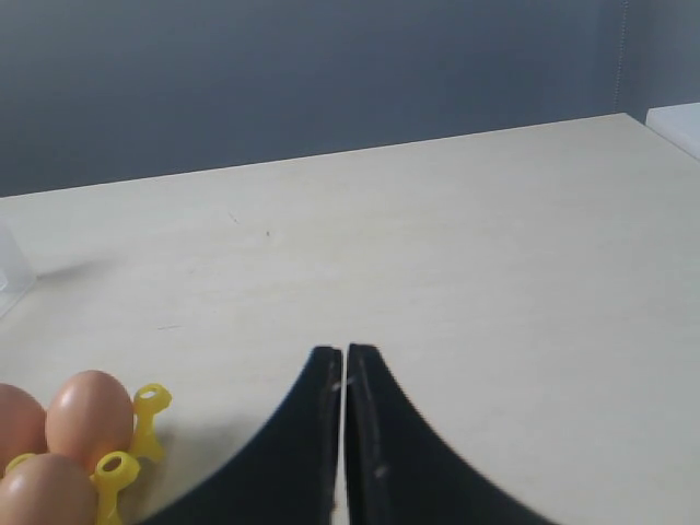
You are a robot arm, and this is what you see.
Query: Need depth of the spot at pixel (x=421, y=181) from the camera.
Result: 55.3 cm, roughly.
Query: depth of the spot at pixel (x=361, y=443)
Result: Looks like 8.5 cm.
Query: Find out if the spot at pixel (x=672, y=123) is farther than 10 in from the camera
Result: Yes
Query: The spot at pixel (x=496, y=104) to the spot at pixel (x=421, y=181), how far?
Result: roughly 28.0 cm
